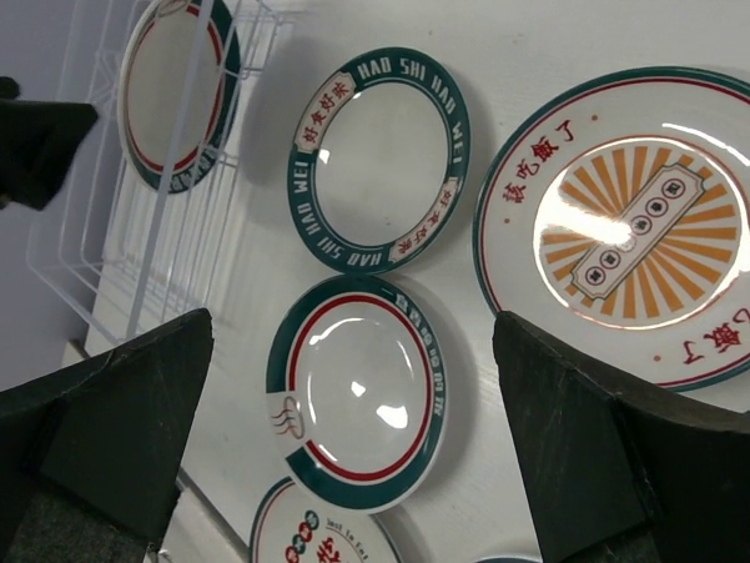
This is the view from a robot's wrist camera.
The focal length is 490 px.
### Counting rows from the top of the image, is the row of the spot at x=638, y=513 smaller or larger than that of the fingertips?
larger

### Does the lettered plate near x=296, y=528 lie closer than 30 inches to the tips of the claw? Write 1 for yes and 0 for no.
1

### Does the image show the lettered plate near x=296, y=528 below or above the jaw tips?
below

